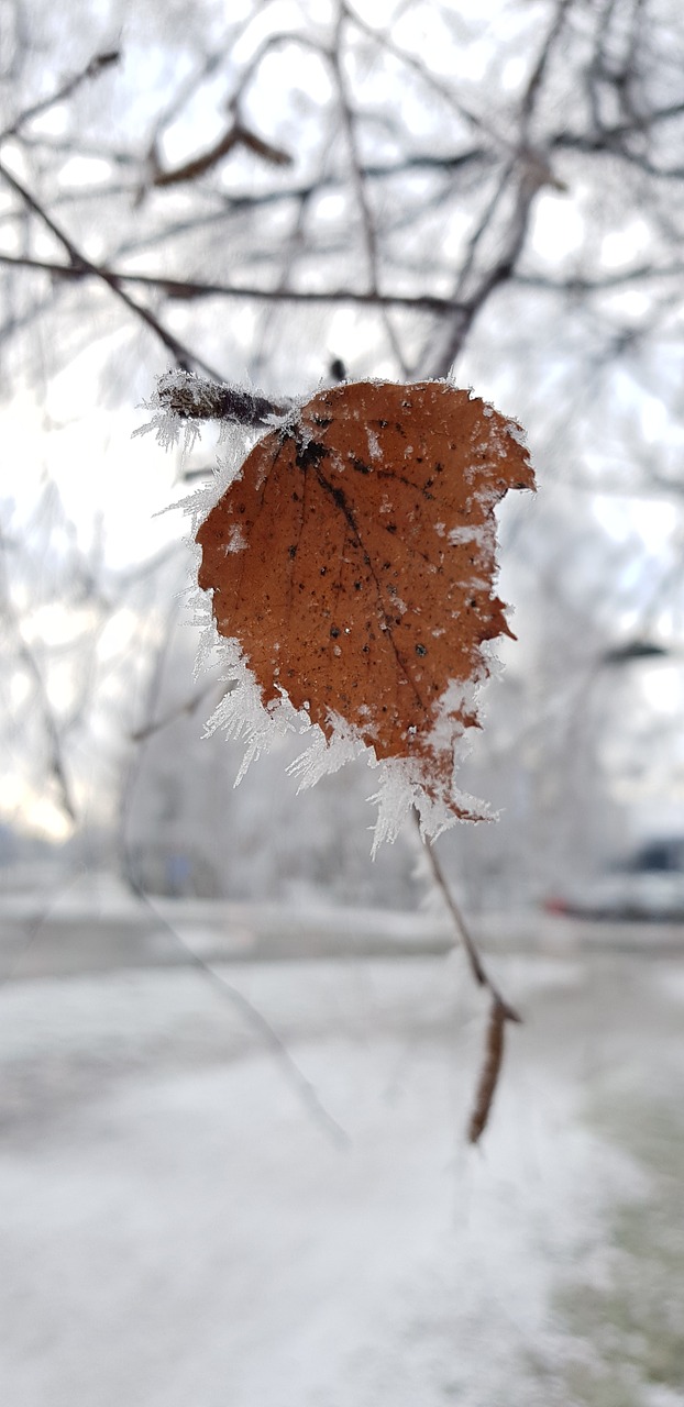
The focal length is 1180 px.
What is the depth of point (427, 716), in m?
0.120
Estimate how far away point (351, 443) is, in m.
0.128
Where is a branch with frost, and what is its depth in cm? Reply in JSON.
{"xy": [209, 402], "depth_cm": 12.1}
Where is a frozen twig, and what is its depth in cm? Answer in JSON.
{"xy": [496, 1009], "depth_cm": 17.1}
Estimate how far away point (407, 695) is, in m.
0.121
